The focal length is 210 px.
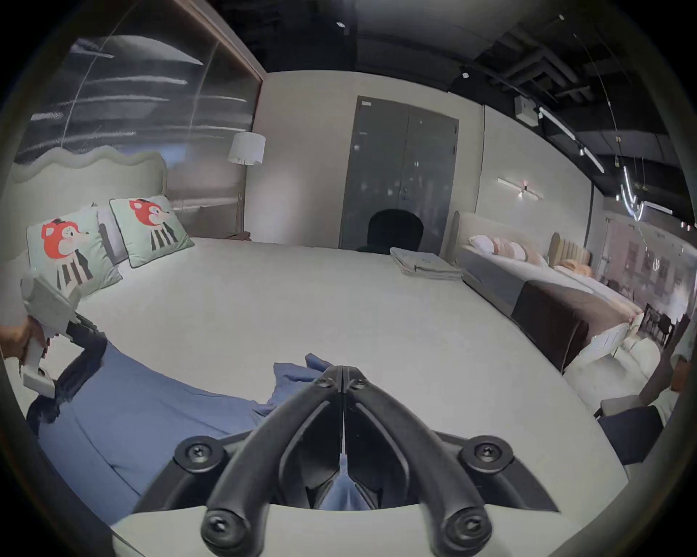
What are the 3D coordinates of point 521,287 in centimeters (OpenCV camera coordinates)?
(140.0, 6.6, 128.5)

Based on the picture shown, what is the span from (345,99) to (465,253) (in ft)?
8.369

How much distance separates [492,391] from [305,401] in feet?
1.247

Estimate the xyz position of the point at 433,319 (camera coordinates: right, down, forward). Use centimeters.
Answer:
(22.8, 10.7, 52.0)

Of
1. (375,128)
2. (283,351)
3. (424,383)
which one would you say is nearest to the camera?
(424,383)

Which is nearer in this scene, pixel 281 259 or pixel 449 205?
pixel 281 259

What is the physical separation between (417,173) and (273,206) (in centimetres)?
196.1

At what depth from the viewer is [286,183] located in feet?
7.979

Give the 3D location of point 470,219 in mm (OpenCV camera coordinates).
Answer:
(1628, -804, 2381)

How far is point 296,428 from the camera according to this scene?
0.060 m

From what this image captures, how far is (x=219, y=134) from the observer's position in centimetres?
157.3

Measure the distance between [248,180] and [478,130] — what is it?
133.08 inches

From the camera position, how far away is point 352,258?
1008 mm

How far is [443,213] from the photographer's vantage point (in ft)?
8.445

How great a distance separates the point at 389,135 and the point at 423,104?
742 mm

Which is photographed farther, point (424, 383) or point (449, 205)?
point (449, 205)

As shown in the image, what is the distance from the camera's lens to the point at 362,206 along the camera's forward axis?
8.458ft

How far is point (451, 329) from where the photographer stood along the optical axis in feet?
1.561

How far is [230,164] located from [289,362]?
2.584 m

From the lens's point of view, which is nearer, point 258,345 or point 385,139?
point 258,345

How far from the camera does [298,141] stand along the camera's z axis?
224.4 centimetres

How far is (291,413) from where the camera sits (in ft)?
0.223

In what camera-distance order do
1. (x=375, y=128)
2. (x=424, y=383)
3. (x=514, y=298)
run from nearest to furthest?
(x=424, y=383), (x=514, y=298), (x=375, y=128)
